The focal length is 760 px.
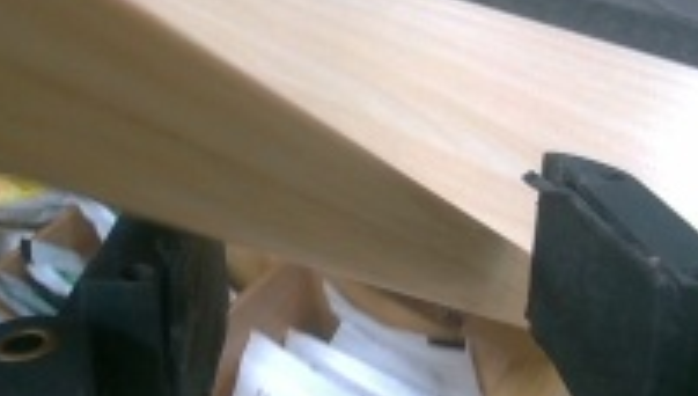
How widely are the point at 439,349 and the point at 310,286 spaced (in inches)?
1.77

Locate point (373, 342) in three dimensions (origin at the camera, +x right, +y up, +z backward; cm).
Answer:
(0.6, -4.0, -21.5)

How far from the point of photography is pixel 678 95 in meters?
0.370

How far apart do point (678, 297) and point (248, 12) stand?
41.7 centimetres

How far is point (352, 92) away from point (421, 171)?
72 mm

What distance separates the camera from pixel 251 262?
0.240 meters

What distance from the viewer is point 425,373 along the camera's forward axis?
8.09 inches

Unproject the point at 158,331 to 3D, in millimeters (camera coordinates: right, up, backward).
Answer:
(-19, -13, -74)

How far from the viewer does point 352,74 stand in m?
0.403

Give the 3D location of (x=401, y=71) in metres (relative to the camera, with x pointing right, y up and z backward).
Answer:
(0.027, 0.068, -0.403)

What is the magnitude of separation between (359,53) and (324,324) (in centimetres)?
22.5

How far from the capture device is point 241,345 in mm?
209

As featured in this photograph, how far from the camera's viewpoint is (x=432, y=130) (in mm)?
364

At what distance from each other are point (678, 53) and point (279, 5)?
1.180 m

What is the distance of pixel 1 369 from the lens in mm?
64

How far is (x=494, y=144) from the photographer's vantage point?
0.353m

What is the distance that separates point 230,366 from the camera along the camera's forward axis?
0.208 meters
